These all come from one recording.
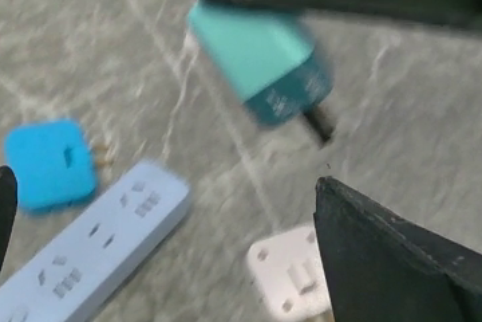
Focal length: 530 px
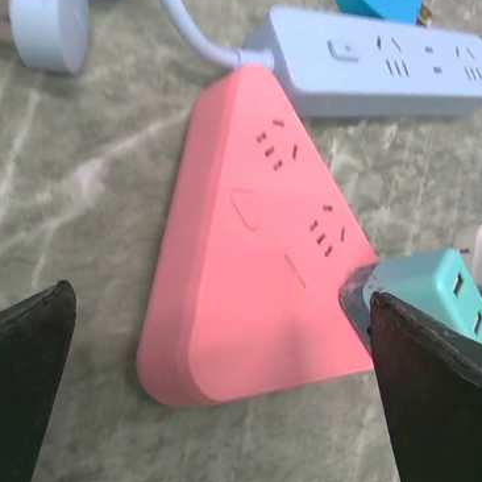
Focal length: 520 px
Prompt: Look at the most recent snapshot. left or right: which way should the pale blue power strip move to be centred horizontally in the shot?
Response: Left

